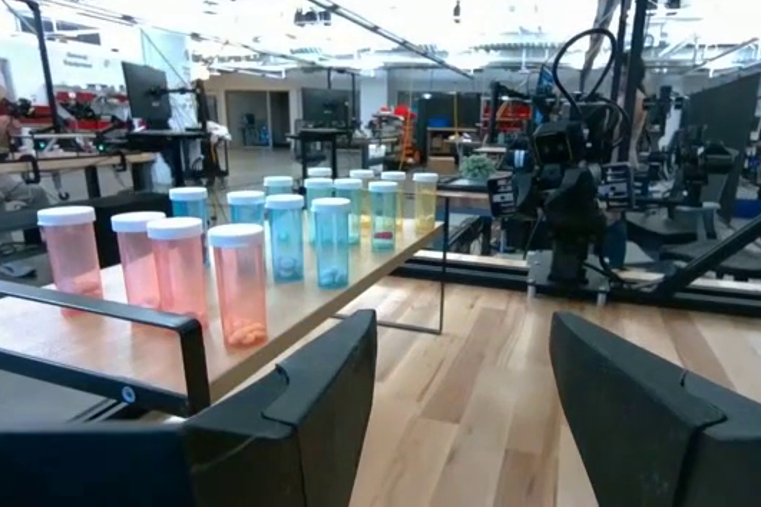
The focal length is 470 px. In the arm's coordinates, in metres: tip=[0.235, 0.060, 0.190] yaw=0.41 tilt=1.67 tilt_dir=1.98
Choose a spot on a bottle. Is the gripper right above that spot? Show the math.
Bottle: at (234, 239)
Going straight down, the gripper lands: below the image
Error right in the image ≈ -0.110 m
Error up in the image ≈ 0.128 m
Image right, in the arm's axes = (cos(yaw), sin(yaw)) = (cos(0.41), sin(0.41)) = (0.917, 0.399)
Image up, in the arm's axes = (-sin(yaw), cos(yaw)) = (-0.399, 0.917)
Move = error right × image right + error up × image up = -0.110 × (0.917, 0.399) + 0.128 × (-0.399, 0.917) = (-0.152, 0.073) m
Target = tip + move = (0.235, 0.060) + (-0.152, 0.073) = (0.083, 0.133) m
Length of the move = √((-0.152)² + 0.073²) = 0.169 m
Lined up (within 0.02 m)? 0.169 ≥ 0.02, so no
